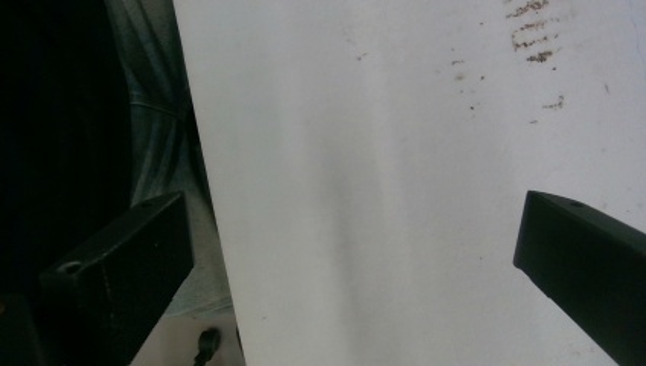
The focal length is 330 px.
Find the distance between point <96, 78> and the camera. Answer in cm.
30.8 cm.
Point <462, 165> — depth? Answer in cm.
21.8 cm.
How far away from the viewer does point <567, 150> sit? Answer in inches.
8.4 in.
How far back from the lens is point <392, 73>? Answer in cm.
22.2 cm.
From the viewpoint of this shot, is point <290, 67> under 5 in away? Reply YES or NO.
NO.
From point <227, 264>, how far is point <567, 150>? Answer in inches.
9.3 in.
